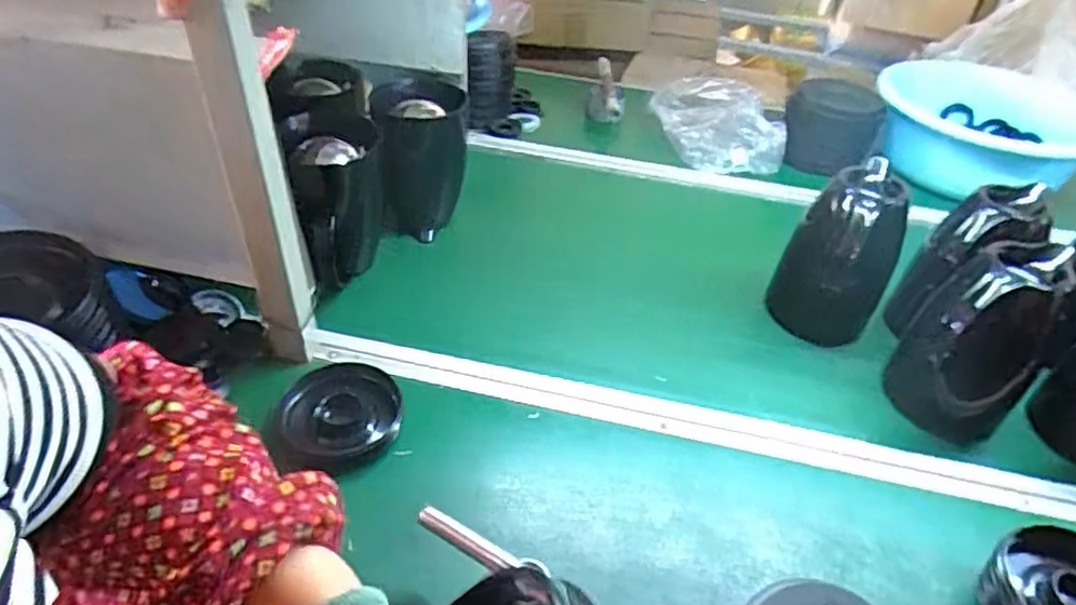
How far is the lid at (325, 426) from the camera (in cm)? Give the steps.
Opposite edges: (266, 421), (401, 421)
Physical span ≈ 13.9 cm
Apparent span = 401 − 266 = 135 px
Focal length ≈ 650 px
Depth = focal length × physical span ÷ apparent span = 650 × 13.9 ÷ 135 = 66.9 cm
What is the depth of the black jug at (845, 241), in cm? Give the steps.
Opposite edges: (888, 161), (799, 339)
Physical span ≈ 24.6 cm
Apparent span = √((888 − 799)² + (339 − 161)²) = 199 px
Depth = focal length × physical span ÷ apparent span = 650 × 24.6 ÷ 199 = 80.4 cm
